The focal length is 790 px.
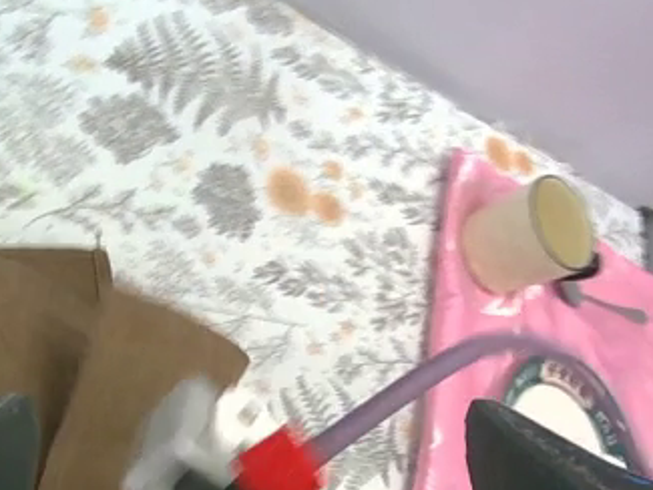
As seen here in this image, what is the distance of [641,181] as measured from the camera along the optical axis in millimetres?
957

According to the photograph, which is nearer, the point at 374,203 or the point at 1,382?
the point at 1,382

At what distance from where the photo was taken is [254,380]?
558mm

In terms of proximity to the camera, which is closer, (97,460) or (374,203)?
(97,460)

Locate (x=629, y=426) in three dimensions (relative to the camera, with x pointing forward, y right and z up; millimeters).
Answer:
(801, 303, -183)

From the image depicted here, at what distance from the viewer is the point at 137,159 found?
1.830 feet

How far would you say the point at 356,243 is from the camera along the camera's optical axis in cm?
66.8

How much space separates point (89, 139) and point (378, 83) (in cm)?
30.9

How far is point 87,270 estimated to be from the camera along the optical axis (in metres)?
0.486

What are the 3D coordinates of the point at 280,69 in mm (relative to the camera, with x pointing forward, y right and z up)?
(678, -40, 146)

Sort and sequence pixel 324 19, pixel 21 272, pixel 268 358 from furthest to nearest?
pixel 324 19 > pixel 268 358 > pixel 21 272

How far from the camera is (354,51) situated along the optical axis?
0.747 metres

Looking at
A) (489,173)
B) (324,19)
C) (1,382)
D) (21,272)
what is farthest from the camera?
(489,173)

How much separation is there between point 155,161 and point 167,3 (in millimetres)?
140

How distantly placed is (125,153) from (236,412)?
366 mm

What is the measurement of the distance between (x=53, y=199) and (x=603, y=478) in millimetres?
461

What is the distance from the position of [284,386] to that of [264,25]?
310mm

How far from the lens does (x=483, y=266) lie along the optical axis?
73.1 centimetres

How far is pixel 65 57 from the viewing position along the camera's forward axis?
54.8cm

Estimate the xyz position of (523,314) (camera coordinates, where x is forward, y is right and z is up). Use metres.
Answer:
(0.764, 0.185, -0.067)

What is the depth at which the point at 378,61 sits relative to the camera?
764 millimetres

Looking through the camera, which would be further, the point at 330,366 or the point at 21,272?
the point at 330,366

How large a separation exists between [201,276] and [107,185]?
9.1cm
